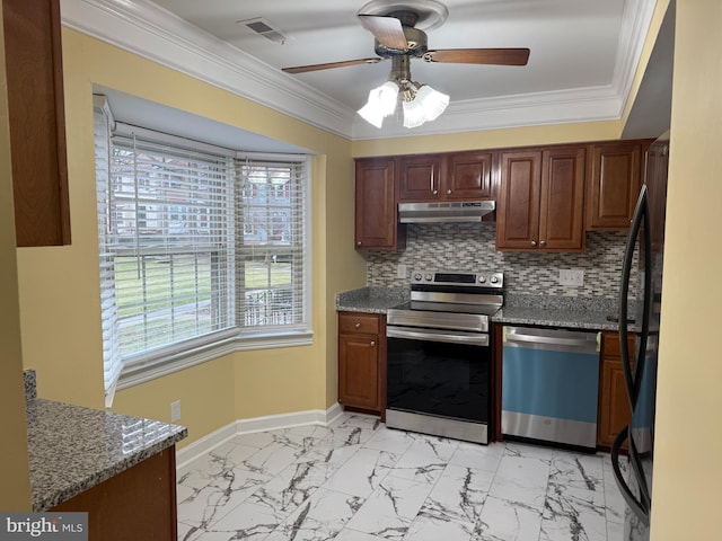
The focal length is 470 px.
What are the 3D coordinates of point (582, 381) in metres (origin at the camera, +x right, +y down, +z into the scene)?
(1.45, 0.72, 3.08)

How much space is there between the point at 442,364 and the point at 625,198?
5.49 ft

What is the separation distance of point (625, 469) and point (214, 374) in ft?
9.24

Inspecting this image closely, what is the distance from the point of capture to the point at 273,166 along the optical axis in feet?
11.5

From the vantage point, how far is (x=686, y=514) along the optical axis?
84 cm

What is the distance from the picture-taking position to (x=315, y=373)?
12.0 ft

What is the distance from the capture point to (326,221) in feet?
11.7

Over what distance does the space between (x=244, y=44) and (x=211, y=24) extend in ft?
0.83

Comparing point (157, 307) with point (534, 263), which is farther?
point (534, 263)

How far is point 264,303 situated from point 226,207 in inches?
29.9

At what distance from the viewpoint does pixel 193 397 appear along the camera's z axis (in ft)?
9.97

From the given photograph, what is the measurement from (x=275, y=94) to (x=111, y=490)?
7.97ft

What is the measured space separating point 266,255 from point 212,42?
1532 millimetres

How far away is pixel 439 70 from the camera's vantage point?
2.84 m

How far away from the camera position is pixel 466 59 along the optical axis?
6.51 ft

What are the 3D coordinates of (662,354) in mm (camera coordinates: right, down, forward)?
(725, 202, 1137)

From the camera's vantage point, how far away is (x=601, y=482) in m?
2.77

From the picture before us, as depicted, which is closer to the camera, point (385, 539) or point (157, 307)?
point (385, 539)

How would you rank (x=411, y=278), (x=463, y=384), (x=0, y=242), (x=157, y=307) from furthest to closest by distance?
(x=411, y=278) → (x=463, y=384) → (x=157, y=307) → (x=0, y=242)

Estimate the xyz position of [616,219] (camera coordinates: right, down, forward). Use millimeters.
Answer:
(1734, -348, 3209)

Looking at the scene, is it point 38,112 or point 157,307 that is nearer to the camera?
point 38,112

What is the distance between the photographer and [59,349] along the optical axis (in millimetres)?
1799

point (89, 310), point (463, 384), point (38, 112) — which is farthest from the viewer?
point (463, 384)
